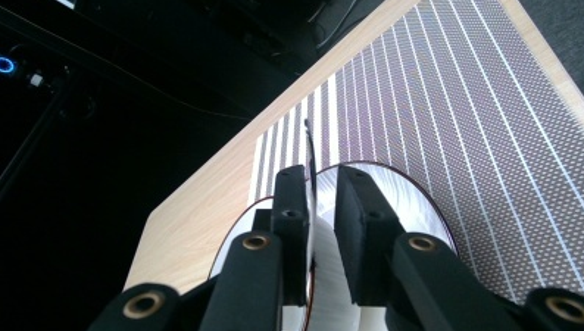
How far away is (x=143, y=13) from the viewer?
134.8cm

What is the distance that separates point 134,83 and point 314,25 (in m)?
1.23

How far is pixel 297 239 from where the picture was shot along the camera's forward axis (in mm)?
75

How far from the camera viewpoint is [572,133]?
156mm

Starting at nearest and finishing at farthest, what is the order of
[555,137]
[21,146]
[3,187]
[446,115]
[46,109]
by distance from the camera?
[555,137] < [446,115] < [3,187] < [21,146] < [46,109]

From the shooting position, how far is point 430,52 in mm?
255

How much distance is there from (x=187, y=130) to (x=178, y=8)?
1.859 feet

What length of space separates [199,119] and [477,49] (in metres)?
1.55

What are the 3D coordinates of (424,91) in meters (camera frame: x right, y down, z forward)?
(0.100, -0.055, 0.242)

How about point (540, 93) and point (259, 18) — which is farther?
point (259, 18)

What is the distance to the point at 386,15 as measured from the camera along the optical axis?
1.071ft

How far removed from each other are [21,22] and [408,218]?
1.57 metres

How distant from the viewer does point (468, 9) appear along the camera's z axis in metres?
0.24

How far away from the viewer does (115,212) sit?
4.241ft

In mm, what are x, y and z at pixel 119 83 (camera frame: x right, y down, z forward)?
(-760, -364, 1397)

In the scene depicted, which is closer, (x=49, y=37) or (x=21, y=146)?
(x=21, y=146)

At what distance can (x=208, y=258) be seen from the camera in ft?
1.37

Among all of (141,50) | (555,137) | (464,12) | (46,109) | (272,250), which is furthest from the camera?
(141,50)

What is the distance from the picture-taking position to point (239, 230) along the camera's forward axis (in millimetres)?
221

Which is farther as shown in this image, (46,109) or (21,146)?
(46,109)

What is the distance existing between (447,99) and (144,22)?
147.5 cm

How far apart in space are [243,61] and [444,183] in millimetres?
1497

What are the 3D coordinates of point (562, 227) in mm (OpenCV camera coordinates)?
(121, 28, 144)
